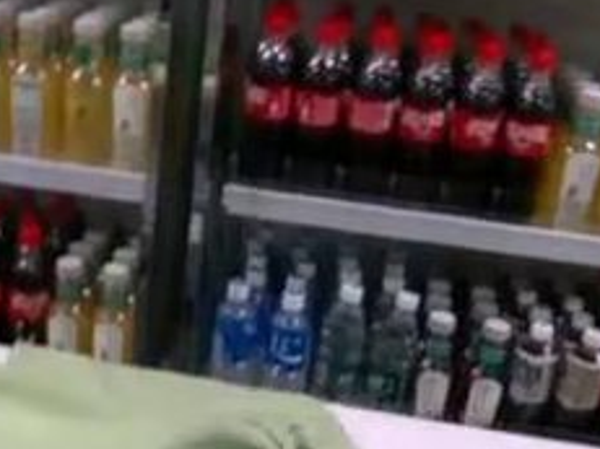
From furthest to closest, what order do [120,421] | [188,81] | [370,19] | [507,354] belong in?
[370,19] > [507,354] > [188,81] > [120,421]

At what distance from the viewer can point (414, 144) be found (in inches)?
47.14

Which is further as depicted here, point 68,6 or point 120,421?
point 68,6

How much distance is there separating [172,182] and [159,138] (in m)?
0.06

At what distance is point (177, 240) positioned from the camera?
115.8 cm

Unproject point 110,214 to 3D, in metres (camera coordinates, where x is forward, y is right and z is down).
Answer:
(1.414, -0.313, -0.016)

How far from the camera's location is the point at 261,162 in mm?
1219

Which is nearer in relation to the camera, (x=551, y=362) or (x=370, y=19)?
(x=551, y=362)

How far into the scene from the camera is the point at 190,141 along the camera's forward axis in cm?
111.7

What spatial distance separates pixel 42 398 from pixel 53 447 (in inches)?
1.63

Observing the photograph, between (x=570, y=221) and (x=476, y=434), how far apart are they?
0.78m

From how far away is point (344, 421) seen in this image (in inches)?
18.88

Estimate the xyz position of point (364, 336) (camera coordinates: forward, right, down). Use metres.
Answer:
(1.253, 0.094, 0.164)

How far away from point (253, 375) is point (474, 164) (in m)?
0.44

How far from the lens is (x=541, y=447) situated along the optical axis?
1.581 ft

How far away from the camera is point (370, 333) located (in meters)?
1.24

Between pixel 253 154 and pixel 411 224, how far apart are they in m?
0.24

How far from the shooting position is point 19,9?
1277 mm

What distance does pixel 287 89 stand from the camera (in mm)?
1190

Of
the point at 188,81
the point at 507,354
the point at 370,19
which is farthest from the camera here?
the point at 370,19

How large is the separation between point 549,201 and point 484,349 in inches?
8.86

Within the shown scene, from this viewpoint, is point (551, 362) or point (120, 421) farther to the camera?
point (551, 362)

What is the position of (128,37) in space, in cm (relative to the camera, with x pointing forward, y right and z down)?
(119.6, -23.6, -25.4)
